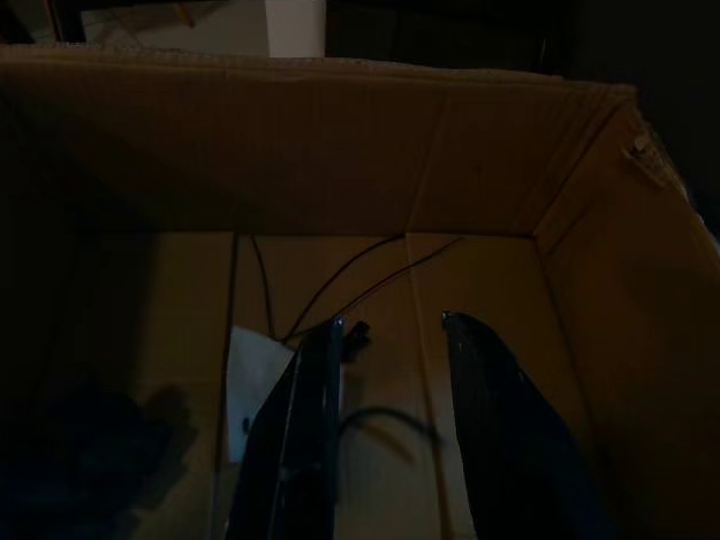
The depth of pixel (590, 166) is 343 millimetres.
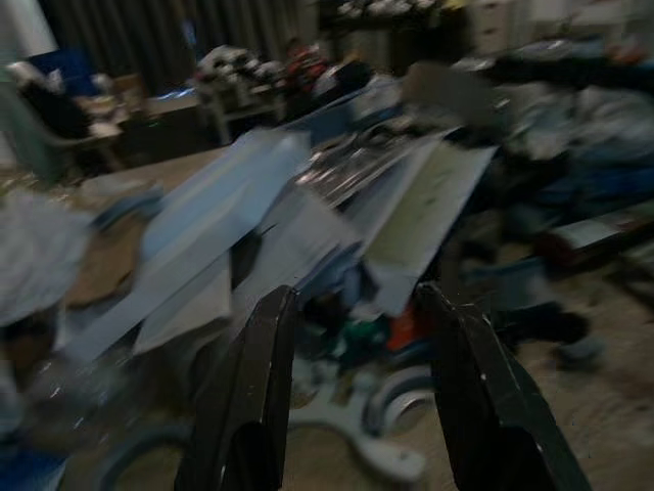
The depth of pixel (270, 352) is 77 millimetres.
